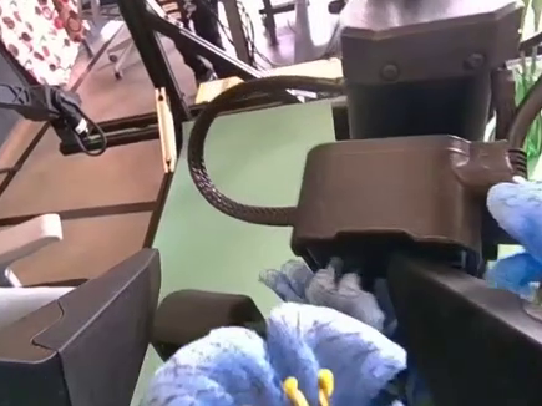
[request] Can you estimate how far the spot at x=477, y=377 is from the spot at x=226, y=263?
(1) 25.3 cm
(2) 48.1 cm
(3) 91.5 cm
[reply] (2) 48.1 cm
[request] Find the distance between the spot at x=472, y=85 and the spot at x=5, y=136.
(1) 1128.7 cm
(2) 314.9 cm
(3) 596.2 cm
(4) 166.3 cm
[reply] (2) 314.9 cm
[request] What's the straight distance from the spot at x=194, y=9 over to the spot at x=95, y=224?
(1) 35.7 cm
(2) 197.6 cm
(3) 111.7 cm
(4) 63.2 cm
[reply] (3) 111.7 cm
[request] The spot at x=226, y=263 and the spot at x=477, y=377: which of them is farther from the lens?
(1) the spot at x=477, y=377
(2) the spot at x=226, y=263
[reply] (2) the spot at x=226, y=263
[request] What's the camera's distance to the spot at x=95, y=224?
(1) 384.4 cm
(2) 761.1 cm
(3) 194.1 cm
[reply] (3) 194.1 cm
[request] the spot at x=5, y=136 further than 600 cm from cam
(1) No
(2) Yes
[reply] (1) No
